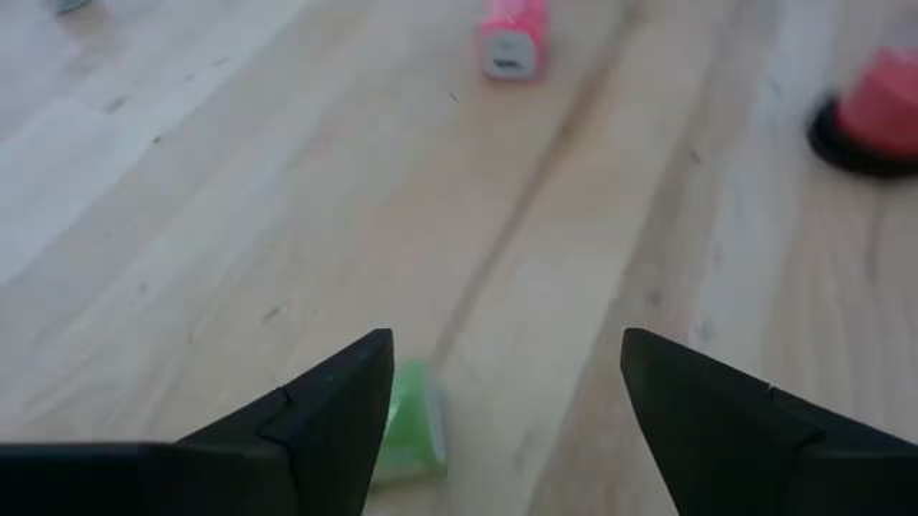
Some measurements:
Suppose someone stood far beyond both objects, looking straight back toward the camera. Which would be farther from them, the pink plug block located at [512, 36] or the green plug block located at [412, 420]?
The green plug block
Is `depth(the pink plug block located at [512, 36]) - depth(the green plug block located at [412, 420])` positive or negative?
Positive
